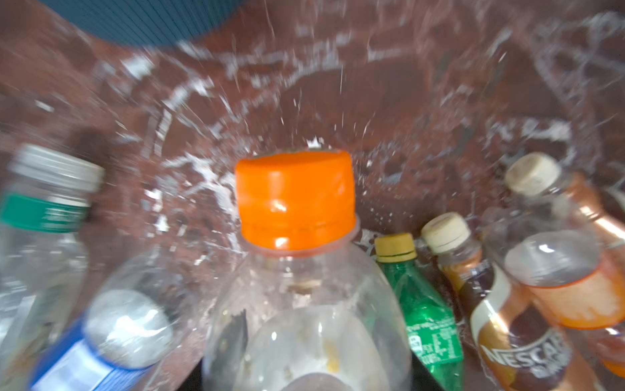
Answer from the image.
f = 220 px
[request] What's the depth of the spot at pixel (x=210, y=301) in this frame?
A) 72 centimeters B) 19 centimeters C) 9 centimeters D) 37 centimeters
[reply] B) 19 centimeters
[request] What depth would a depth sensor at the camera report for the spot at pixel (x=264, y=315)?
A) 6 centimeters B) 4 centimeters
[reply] A) 6 centimeters
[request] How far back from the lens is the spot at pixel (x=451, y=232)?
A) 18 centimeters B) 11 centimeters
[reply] A) 18 centimeters
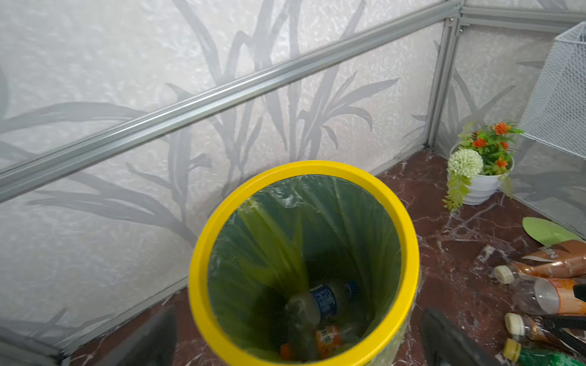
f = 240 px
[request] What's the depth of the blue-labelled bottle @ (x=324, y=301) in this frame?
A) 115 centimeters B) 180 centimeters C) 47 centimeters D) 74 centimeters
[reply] C) 47 centimeters
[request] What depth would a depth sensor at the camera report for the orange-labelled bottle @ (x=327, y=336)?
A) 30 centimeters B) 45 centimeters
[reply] B) 45 centimeters
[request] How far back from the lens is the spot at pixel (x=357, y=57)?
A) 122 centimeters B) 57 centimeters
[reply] B) 57 centimeters
